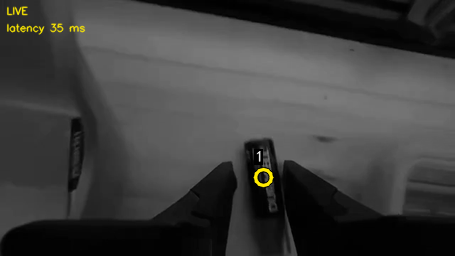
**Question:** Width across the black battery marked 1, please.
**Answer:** 1.3 cm or so.

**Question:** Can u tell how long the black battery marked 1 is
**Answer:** I'd guess 3.2 cm.

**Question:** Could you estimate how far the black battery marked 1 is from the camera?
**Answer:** About 9.7 cm from the camera.

